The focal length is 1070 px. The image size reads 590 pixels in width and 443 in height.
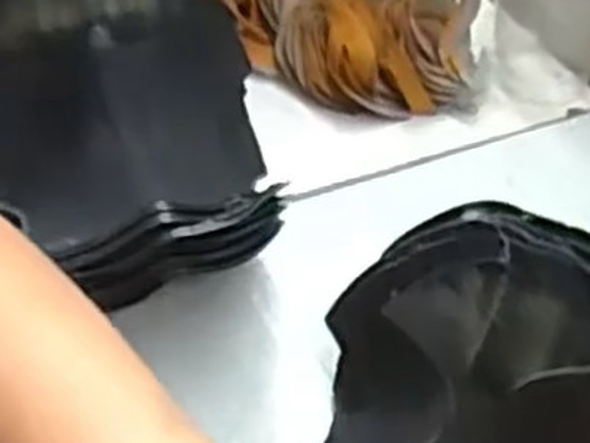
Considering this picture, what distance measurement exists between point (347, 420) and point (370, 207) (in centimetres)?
19.6

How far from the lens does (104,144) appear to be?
0.54 m

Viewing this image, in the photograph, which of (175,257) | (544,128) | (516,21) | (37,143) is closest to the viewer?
(175,257)

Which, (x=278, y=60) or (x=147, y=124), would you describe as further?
(x=278, y=60)

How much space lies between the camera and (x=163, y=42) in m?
0.56

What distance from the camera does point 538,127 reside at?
716 mm

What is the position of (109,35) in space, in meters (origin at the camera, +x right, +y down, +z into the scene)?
(-0.093, -0.094, 0.529)

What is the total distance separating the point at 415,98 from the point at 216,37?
0.668ft

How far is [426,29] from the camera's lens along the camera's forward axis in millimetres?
755

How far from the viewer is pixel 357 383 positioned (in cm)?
52.0

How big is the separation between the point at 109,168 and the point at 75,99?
0.04 metres

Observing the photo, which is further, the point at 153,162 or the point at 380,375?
the point at 153,162

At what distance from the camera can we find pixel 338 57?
0.71 metres

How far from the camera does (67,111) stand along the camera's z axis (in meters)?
0.53

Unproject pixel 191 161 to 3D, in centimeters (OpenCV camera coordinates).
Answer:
(-5.6, -3.3, 56.9)

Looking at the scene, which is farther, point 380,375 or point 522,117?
point 522,117

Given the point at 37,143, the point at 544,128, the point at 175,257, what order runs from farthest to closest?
1. the point at 544,128
2. the point at 37,143
3. the point at 175,257

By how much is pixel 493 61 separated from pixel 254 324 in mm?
282

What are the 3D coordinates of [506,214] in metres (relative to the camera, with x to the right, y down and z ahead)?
(0.086, -0.003, 0.441)

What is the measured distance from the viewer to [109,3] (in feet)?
1.76

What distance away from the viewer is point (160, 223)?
46.3cm

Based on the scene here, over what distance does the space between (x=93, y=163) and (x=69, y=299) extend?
0.24 m

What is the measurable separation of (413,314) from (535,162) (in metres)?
0.26
